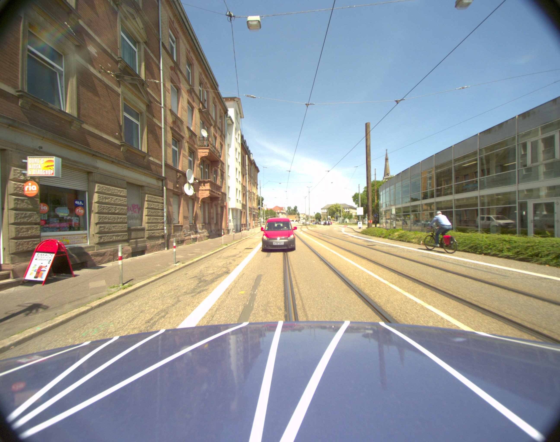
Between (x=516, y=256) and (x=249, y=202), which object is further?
(x=249, y=202)

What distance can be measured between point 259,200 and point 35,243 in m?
55.4

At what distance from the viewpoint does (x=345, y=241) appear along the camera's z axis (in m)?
14.8

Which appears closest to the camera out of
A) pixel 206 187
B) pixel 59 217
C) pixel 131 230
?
pixel 59 217

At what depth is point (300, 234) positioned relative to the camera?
75.4 ft

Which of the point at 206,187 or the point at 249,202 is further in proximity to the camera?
the point at 249,202

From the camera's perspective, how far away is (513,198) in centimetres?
1222

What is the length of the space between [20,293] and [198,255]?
18.5 feet

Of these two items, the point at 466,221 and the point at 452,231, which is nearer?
the point at 452,231

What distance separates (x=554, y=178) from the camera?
955 cm

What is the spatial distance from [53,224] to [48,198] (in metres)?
1.34

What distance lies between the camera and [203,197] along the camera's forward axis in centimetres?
1569

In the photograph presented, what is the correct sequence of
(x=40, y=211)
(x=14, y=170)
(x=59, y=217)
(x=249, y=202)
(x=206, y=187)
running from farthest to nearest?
(x=249, y=202), (x=206, y=187), (x=59, y=217), (x=40, y=211), (x=14, y=170)

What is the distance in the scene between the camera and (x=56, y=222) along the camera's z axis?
607cm

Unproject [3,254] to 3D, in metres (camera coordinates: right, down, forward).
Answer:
(-6.62, 0.75, 4.69)

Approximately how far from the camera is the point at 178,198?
510 inches

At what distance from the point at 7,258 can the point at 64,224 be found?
131 inches

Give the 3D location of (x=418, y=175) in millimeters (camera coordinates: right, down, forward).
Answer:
(14690, -5074, 21051)

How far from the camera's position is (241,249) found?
40.5ft

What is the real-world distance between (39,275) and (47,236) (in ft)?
4.82

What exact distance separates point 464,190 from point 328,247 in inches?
487

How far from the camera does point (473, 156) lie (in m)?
14.6

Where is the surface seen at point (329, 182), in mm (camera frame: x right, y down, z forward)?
(10437, -8818, 42100)
